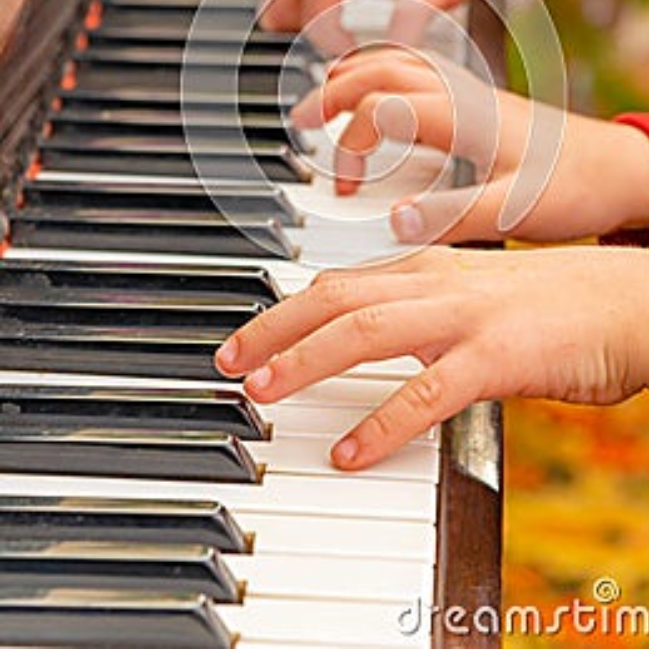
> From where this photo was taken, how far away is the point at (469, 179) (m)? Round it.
The estimated depth of the point at (469, 179) from the camera is 0.92 meters.
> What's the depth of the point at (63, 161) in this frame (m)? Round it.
In camera coordinates, the point at (63, 161) has a depth of 0.93 meters.
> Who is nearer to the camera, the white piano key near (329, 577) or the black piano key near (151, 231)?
Between the white piano key near (329, 577) and the black piano key near (151, 231), the one closer to the camera is the white piano key.
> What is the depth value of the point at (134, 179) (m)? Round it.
The depth of the point at (134, 179) is 0.92 meters.
